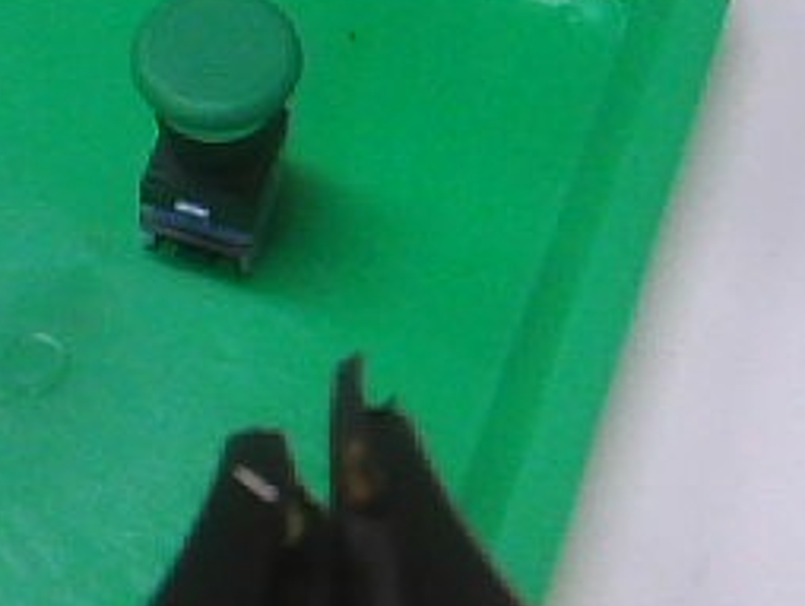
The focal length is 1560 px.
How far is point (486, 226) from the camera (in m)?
0.412
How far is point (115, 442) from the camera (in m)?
0.374
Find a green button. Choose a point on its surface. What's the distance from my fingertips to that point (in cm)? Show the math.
Where the fingertips would meet: at (334, 547), depth ≈ 11.7 cm
Green button: at (217, 46), depth ≈ 34.1 cm
Ahead = object depth - fingertip depth = 34.1 - 11.7 = 22.4 cm
Right of the fingertips ≈ -2.0 cm
Down from the fingertips ≈ -4.8 cm
Distance = √(ahead² + right² + down²) = √(22.4² + (-2.0)² + (-4.8)²) = 23.0 cm
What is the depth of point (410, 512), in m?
0.096
